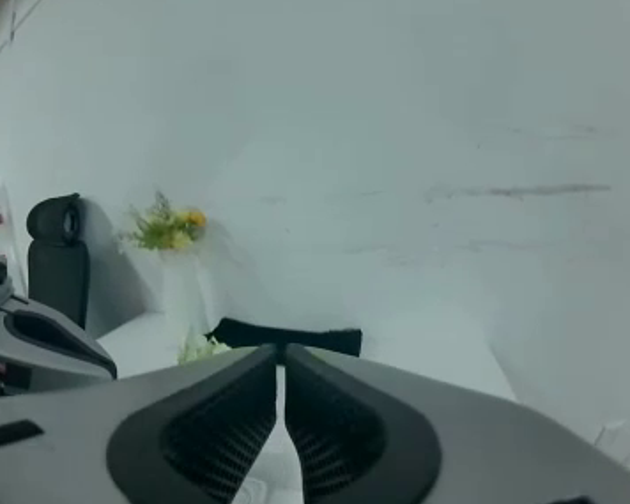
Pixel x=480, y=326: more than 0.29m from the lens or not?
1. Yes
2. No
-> 1. Yes
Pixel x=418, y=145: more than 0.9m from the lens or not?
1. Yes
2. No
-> 2. No
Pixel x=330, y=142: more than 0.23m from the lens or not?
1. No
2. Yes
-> 2. Yes
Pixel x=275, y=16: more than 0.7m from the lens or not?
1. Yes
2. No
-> 2. No
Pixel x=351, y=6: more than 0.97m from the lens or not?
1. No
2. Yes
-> 1. No
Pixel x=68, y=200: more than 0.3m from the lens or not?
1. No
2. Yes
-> 2. Yes
